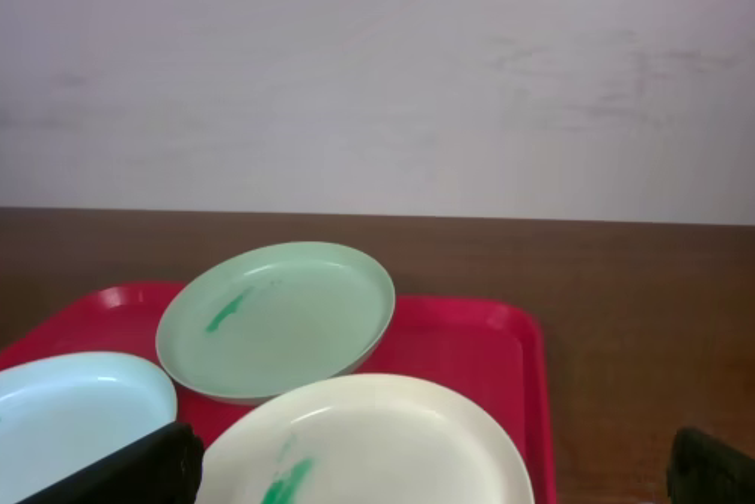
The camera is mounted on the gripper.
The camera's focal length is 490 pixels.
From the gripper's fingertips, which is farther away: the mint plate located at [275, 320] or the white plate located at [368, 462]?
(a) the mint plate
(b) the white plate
a
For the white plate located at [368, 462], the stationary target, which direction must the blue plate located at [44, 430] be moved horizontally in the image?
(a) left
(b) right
b
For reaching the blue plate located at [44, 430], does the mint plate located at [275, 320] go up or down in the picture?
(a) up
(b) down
b
